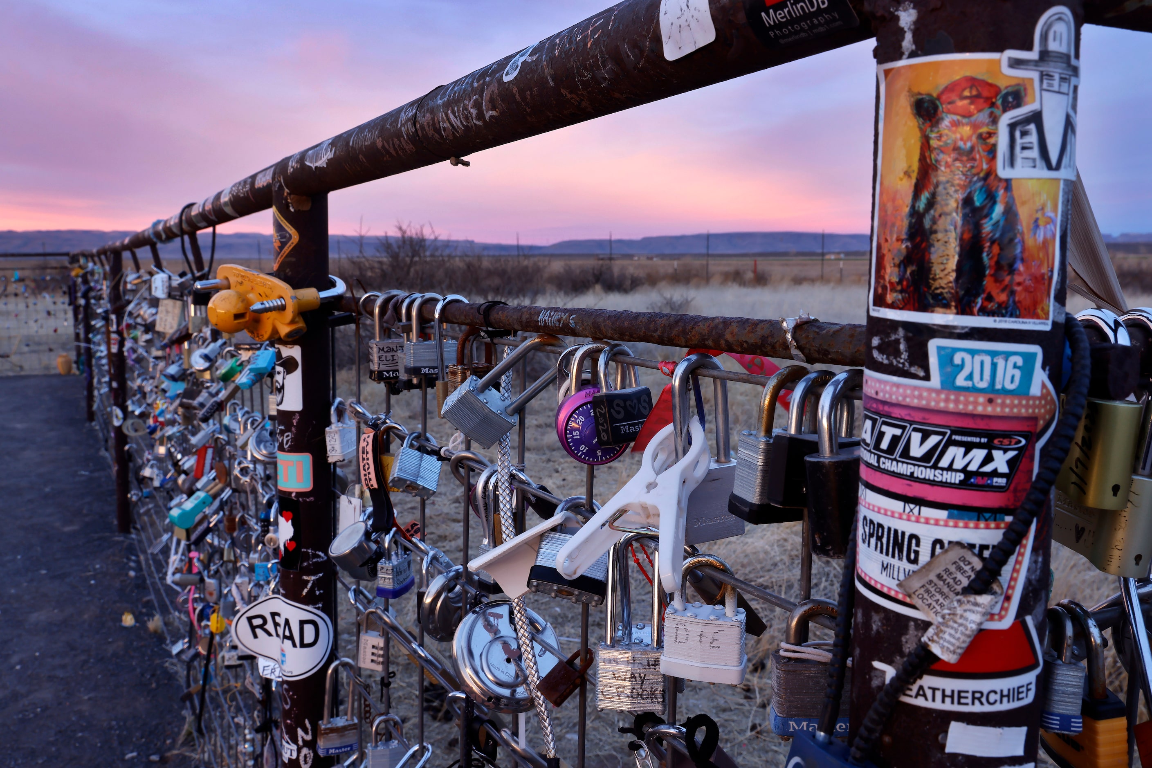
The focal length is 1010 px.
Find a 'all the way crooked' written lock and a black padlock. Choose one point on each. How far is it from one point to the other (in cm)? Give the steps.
'all the way crooked' written lock: pixel (628, 644), depth: about 61.6 cm
Black padlock: pixel (832, 474), depth: about 45.7 cm
Gap in the image plane: about 14.5 cm
Depth gap = 61.6 - 45.7 = 15.9 cm
Straight-line distance = sqrt(gap in the image plane^2 + depth gap^2) = sqrt(14.5^2 + 15.9^2) = 21.5 cm
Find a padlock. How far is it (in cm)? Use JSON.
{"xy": [720, 465], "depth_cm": 56.8}
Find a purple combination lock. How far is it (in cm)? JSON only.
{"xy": [582, 415], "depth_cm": 63.3}
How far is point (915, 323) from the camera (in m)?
0.401
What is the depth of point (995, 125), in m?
0.382
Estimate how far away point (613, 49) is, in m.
0.522
